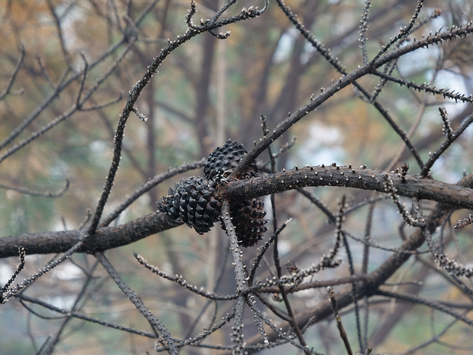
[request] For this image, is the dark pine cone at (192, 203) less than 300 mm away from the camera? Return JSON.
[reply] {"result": false}
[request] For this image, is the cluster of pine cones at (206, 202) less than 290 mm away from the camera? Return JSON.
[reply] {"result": false}
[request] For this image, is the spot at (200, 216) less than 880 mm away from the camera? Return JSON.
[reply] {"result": true}
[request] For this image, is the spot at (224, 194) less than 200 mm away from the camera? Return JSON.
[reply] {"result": false}
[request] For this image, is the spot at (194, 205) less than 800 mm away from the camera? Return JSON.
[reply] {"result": true}
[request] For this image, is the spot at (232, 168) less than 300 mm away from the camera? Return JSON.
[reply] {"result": false}
